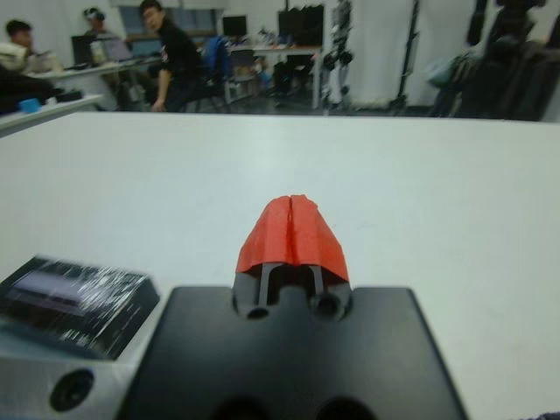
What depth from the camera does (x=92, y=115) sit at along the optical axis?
0.789 m

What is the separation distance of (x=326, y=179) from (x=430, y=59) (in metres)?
3.295

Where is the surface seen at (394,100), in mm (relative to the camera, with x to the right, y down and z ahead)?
(1266, -1514, 3119)

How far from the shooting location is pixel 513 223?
260 mm

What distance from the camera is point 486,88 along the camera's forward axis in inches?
57.37

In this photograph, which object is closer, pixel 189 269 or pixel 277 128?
pixel 189 269

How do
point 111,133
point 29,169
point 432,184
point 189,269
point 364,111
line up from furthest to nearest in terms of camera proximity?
1. point 364,111
2. point 111,133
3. point 29,169
4. point 432,184
5. point 189,269

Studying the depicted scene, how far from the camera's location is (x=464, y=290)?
193 mm

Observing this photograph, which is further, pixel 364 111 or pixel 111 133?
pixel 364 111

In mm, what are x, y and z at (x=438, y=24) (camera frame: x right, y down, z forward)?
(1513, -2040, 2581)

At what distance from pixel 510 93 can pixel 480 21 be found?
59.6cm

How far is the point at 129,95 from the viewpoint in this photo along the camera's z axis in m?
2.943

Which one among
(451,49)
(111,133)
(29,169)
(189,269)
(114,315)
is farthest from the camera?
(451,49)

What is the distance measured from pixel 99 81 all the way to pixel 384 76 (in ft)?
10.139

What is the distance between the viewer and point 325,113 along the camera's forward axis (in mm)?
3198

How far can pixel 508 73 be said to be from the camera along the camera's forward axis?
1.312 meters

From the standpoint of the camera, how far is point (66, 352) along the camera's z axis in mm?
163

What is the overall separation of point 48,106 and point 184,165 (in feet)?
3.054

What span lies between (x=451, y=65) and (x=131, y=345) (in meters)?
3.422

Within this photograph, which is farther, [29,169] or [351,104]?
[351,104]

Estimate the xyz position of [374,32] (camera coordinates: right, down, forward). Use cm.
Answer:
(93.8, -212.5, 284.0)

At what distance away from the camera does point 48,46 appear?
254.6cm

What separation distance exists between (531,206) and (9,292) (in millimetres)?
485
